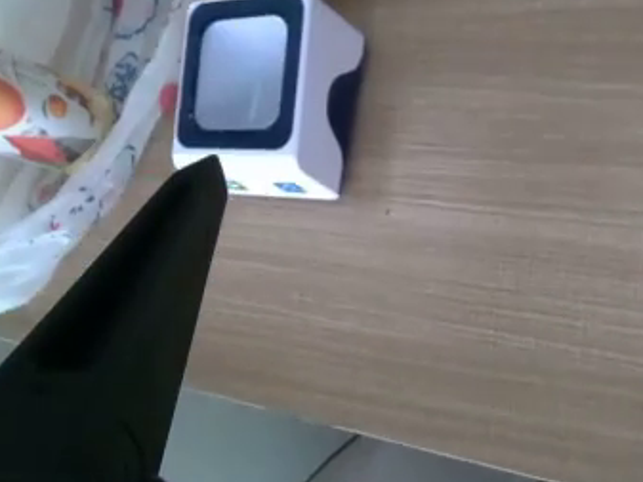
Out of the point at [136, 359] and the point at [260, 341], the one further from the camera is the point at [260, 341].
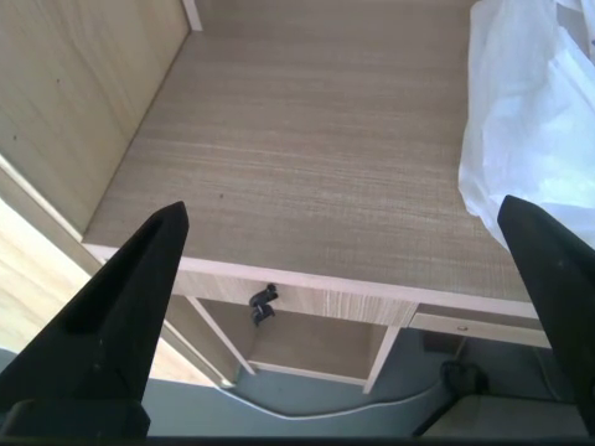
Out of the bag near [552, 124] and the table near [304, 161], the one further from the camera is the table.
